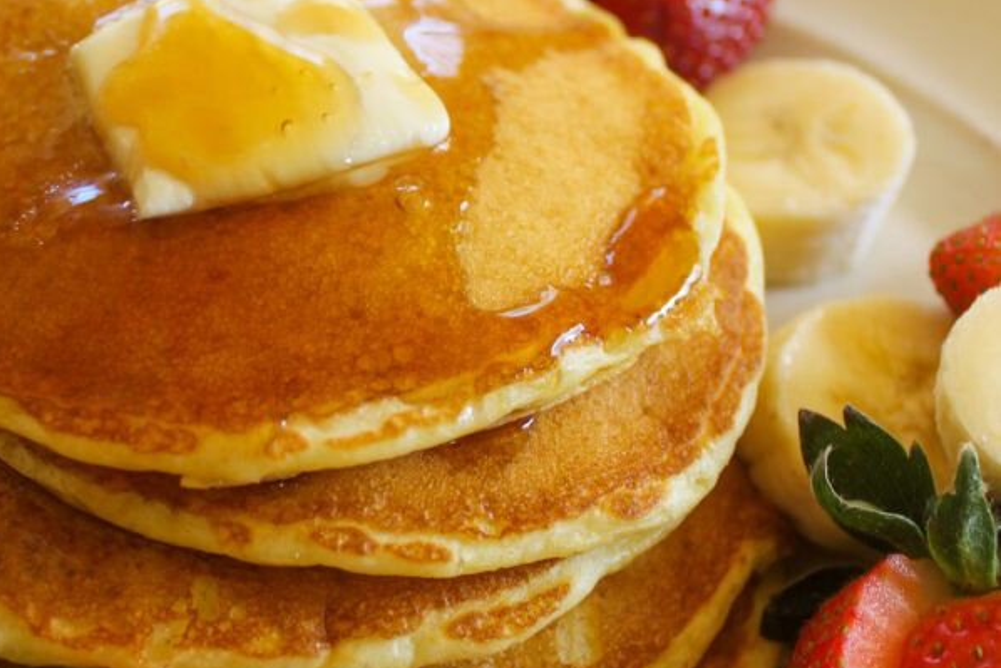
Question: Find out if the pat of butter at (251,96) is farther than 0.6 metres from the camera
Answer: No.

